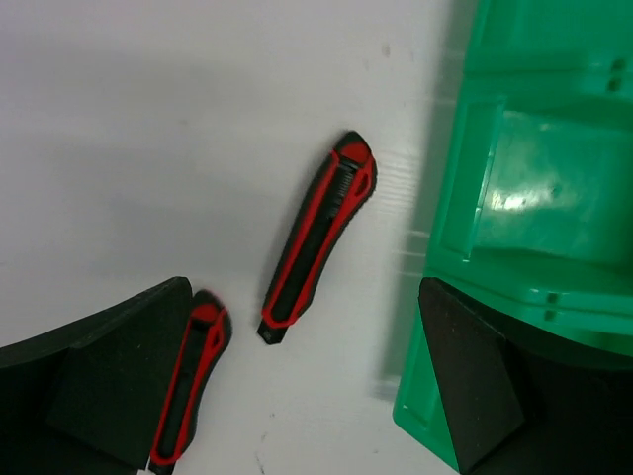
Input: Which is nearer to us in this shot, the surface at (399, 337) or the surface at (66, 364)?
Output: the surface at (66, 364)
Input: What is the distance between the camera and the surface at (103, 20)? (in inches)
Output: 9.4 inches
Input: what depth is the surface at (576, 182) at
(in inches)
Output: 10.5 inches
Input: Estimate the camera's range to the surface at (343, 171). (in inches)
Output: 9.7 inches
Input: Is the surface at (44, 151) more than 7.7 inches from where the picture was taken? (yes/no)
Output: yes
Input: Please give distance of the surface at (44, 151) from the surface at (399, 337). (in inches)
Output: 11.1 inches
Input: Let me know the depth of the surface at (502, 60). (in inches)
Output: 8.2 inches
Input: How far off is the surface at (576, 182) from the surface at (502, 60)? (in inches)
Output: 4.5 inches
